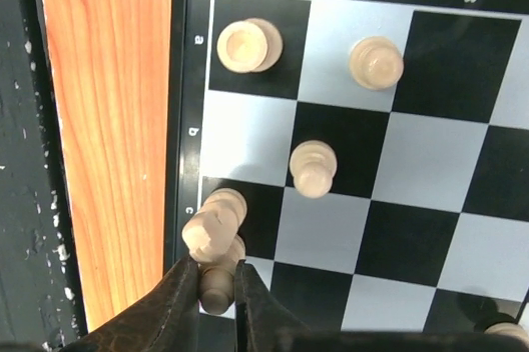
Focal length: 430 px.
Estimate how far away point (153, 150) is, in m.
0.183
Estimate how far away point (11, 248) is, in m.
0.218
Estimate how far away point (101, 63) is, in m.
0.173
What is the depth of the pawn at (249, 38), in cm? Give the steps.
Actual span: about 1.3 cm
Edge pixels: (249, 19), (249, 71)
Span in pixels = 71 - 19 = 52 px
Distance from the camera = focal length * actual span / span in pixels = 430 * 1.3 / 52 = 10.8 cm
